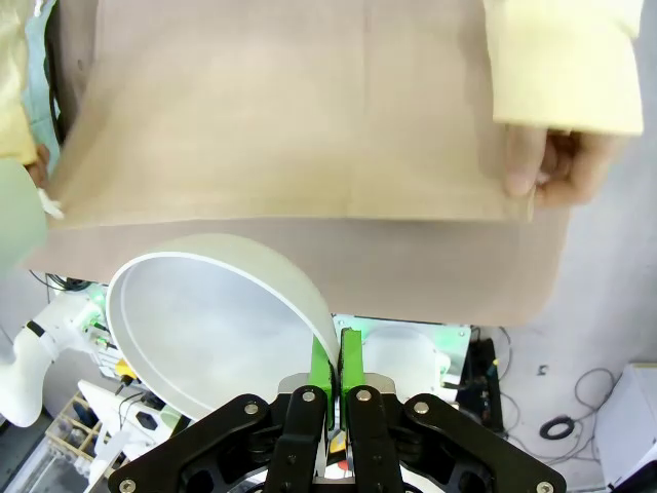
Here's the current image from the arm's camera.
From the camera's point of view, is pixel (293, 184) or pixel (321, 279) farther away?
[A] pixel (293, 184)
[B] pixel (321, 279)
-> [B] pixel (321, 279)
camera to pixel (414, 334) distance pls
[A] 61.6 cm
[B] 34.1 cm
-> [A] 61.6 cm
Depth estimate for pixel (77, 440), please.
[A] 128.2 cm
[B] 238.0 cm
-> [B] 238.0 cm
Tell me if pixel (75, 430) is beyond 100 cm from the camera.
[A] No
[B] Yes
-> [B] Yes
